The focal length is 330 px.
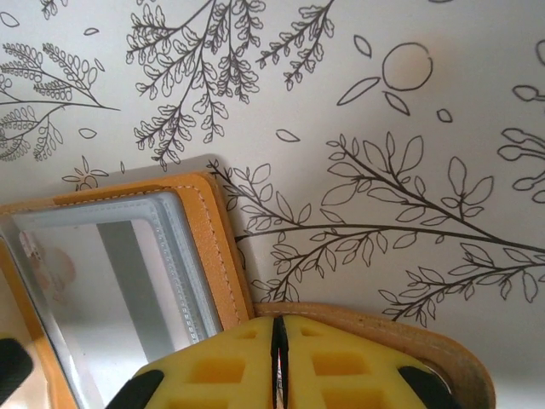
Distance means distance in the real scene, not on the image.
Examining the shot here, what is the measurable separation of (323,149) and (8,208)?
0.109m

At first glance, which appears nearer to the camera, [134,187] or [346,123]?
[346,123]

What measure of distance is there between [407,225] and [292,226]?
0.088 feet

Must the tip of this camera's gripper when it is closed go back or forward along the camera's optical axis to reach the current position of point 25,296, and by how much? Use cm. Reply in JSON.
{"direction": "forward", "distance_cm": 2.3}

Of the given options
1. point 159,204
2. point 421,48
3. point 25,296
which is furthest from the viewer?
point 25,296

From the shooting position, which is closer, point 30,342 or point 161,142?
point 161,142

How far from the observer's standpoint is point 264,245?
8.8cm

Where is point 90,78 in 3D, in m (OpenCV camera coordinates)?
(-0.050, -0.034, 0.089)

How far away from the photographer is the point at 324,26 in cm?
6.6

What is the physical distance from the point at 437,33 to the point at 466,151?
23 millimetres

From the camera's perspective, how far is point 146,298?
0.310ft

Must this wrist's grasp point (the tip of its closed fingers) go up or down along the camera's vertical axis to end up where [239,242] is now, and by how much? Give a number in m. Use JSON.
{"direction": "up", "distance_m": 0.025}

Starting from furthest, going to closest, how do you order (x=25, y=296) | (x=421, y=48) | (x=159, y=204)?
1. (x=25, y=296)
2. (x=159, y=204)
3. (x=421, y=48)

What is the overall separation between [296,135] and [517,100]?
1.65 inches

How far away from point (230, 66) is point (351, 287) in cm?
6.0

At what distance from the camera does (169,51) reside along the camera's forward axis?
79 mm

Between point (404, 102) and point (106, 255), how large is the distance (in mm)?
86

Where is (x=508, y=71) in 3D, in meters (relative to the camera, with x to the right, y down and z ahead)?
(0.041, -0.023, 0.058)

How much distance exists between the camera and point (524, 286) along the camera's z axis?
0.069m

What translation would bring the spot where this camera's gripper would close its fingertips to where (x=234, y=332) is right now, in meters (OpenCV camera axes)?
(-0.011, -0.005, -0.014)

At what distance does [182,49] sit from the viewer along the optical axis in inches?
3.06

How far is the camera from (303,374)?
61 mm

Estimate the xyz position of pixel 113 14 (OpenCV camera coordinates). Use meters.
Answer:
(-0.040, -0.047, 0.081)

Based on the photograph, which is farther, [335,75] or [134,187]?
[134,187]

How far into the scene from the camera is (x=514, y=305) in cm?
7.1

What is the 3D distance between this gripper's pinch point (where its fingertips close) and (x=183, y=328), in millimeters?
27

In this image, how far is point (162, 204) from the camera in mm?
85
